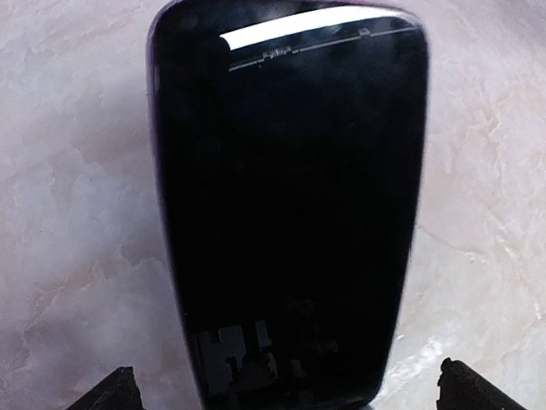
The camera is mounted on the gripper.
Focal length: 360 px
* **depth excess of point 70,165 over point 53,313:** 23 mm
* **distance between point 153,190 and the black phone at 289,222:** 92 mm
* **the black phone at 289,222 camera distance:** 92 mm
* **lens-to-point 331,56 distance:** 77 mm
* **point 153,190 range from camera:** 160 mm
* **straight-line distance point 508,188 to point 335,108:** 183 mm
